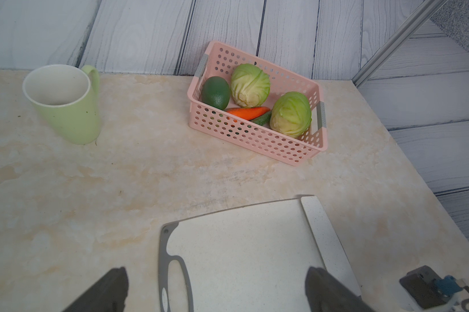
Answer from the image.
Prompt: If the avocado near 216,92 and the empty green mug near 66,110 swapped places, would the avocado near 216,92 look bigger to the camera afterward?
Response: yes

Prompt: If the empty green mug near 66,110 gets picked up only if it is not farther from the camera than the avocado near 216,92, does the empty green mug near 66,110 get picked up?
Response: yes

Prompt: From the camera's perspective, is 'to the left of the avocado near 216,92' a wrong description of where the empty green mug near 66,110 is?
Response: no

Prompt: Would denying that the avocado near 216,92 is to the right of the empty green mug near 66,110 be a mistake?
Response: yes

